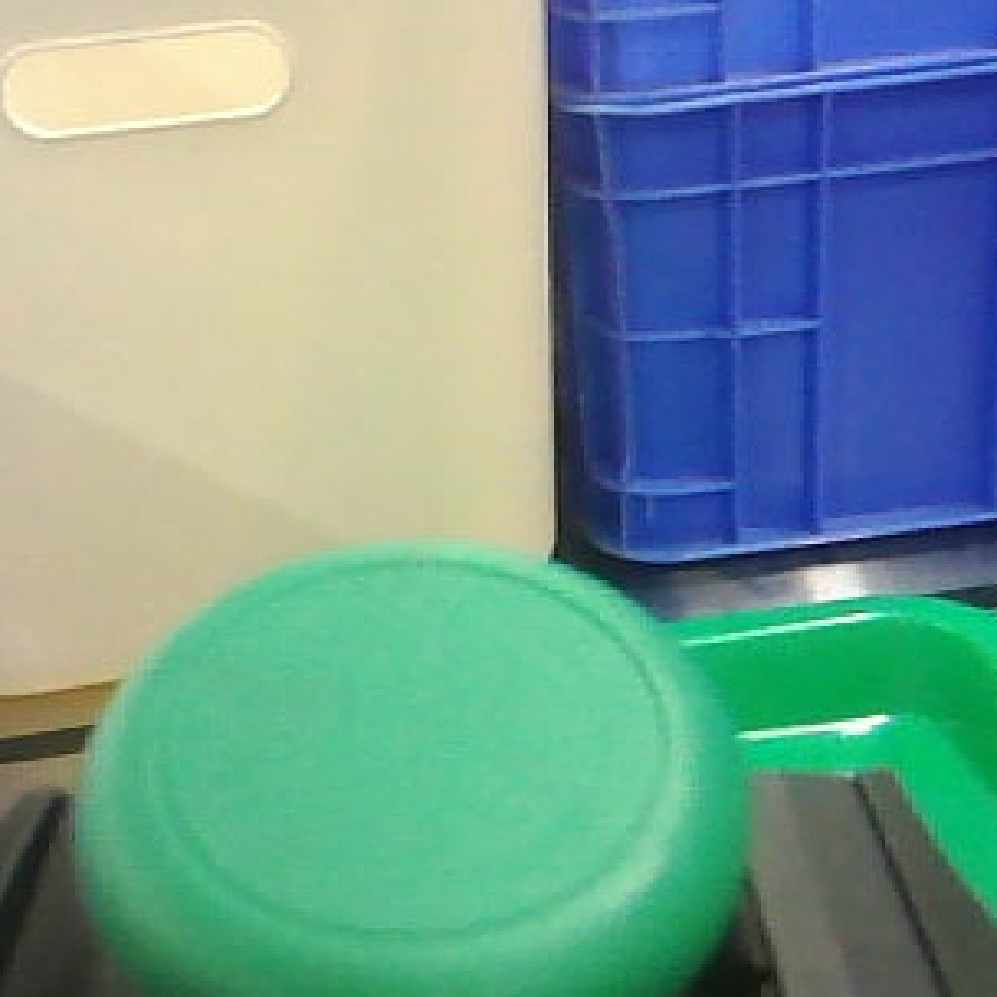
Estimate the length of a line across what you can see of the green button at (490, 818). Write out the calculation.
Physical span ≈ 3.5 cm
Endpoints: (77, 818), (746, 818)
Apparent span = 746 - 77 = 669 px
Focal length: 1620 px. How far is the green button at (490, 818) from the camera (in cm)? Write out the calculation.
Depth = focal length * physical span / apparent span = 1620 * 3.5 / 669 = 8.5 cm
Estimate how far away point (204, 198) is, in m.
0.458
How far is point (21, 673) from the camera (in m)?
0.516
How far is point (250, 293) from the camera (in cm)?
47.2
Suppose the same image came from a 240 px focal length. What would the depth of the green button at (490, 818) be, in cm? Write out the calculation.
Depth = focal length * physical span / apparent span = 240 * 3.5 / 669 = 1.3 cm
